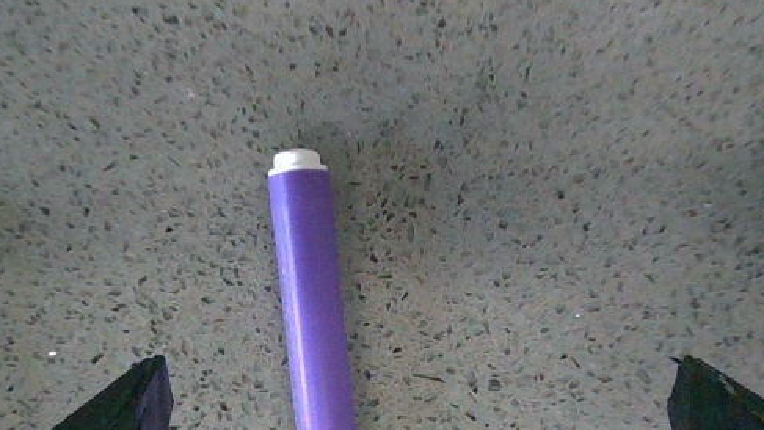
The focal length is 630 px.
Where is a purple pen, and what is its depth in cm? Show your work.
Position in the image: (300, 178)
Edge pixels: (292, 388), (350, 381)
Size in pixels = sqrt((350 - 292)^2 + (388 - 381)^2) = 58 px
Actual size ≈ 1.4 cm
Distance = focal length * actual size / size in pixels = 630 * 1.4 / 58 = 15.2 cm
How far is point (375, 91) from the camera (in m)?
0.17
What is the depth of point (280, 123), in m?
0.17
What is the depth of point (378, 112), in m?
0.17
